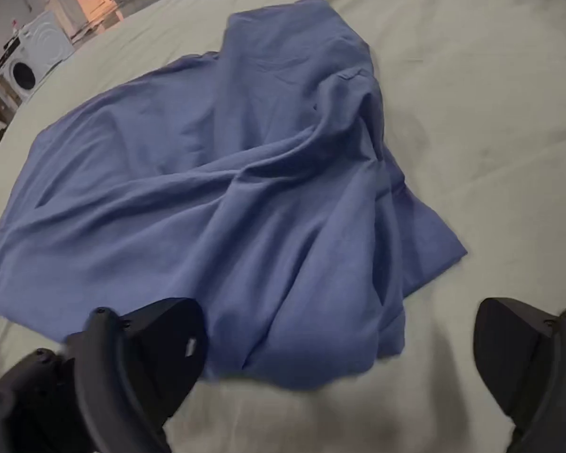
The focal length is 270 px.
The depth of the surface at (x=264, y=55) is 0.241 m.
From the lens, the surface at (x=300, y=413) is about 0.121 m away.
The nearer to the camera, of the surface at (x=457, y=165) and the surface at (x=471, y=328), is the surface at (x=471, y=328).
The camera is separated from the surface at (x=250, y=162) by 0.168 m.
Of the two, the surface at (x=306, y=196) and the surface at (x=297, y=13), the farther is the surface at (x=297, y=13).
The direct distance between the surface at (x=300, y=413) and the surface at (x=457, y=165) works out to 0.176 m.
